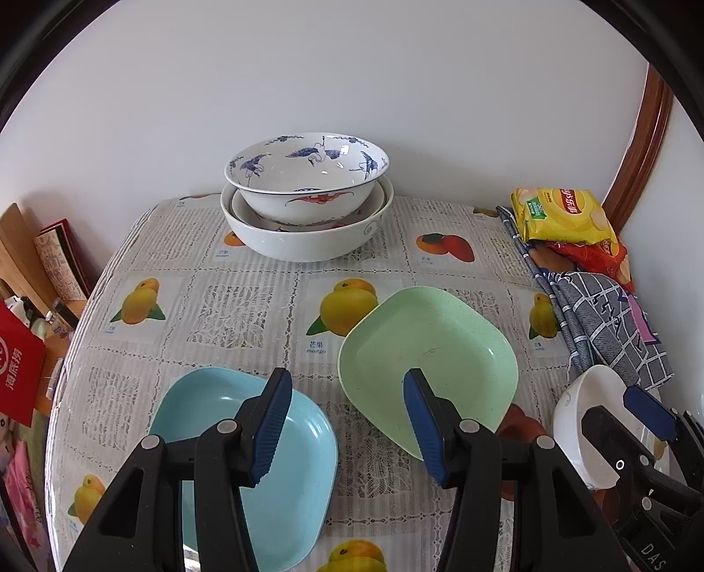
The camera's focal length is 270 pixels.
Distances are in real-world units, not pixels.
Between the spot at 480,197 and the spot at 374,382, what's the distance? ~0.387 metres
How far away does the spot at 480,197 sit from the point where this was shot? I'd estimate 0.415 metres.
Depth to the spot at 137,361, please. Approximately 0.209 metres.
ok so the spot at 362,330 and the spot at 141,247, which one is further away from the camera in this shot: The spot at 141,247, I'd say.
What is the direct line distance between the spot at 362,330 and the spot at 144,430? Straight line: 0.221 metres.
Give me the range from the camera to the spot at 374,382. 0.224 metres, roughly.
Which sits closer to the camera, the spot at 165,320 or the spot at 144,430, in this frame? I'd say the spot at 144,430.
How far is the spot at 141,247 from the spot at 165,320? Roughly 0.160 metres in a straight line.
